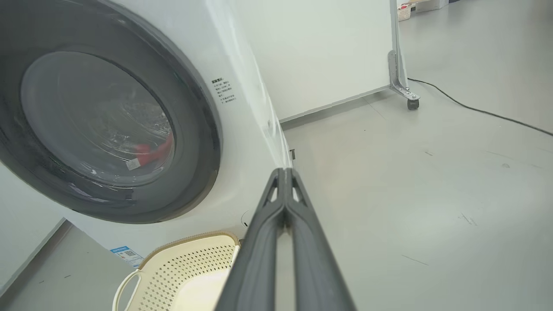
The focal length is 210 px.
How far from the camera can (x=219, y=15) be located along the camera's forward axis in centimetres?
33.0
